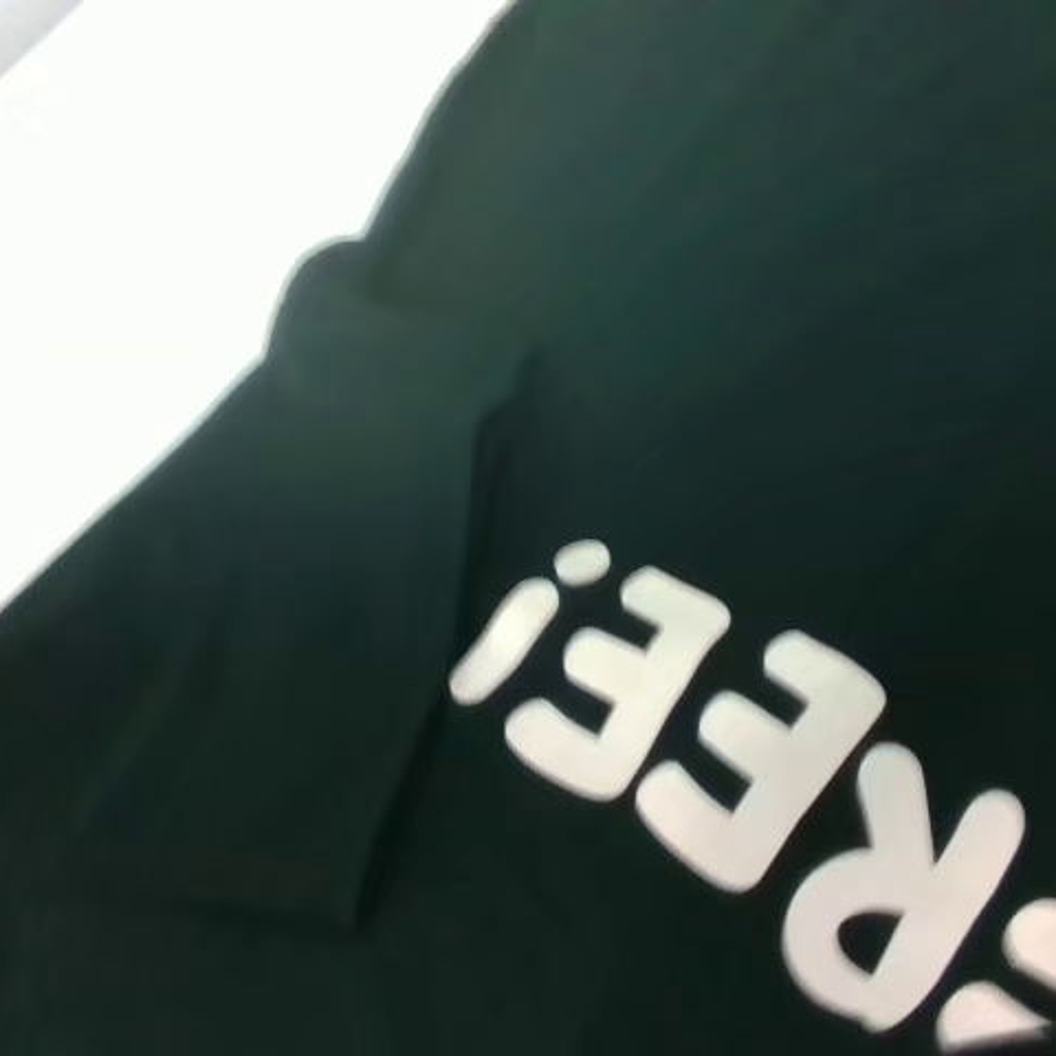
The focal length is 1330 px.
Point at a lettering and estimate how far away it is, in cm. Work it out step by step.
Location: (788, 768)
Endpoints: (701, 714), (817, 798)
Apparent size = sqrt((817 - 701)^2 + (798 - 714)^2) = 143 px
Actual size ≈ 3.3 cm
Distance = focal length * actual size / apparent size = 1330 * 3.3 / 143 = 30.7 cm
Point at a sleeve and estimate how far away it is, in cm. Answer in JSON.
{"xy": [328, 639], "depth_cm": 35.1}
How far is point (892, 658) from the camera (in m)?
0.290
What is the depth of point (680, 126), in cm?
42.0
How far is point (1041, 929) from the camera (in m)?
0.249
